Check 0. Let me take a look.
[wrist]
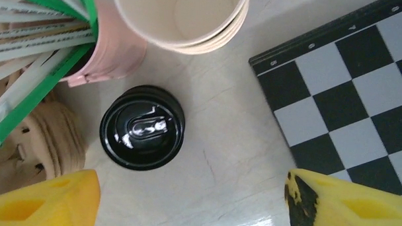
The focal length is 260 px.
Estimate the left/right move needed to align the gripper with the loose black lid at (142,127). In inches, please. 2.1 inches left, approximately.
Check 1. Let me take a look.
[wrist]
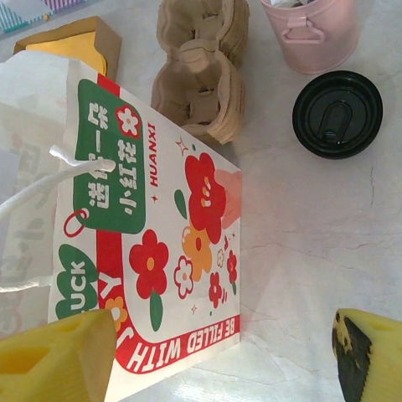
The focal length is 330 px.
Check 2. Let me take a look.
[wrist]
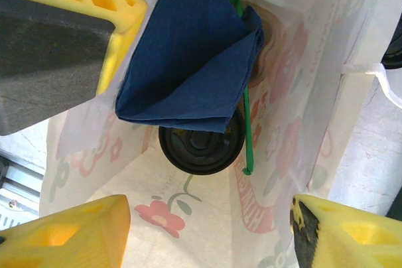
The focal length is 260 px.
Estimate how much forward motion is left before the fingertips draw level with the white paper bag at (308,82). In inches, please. 4.4 inches from the fingertips.
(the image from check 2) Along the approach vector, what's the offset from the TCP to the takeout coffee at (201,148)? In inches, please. 5.9 inches in the pointing direction.
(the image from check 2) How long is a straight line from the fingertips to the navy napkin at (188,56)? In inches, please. 6.0 inches away.
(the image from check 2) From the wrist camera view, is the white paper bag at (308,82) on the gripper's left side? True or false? false
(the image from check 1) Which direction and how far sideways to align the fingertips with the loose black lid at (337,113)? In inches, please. About 5.0 inches right.
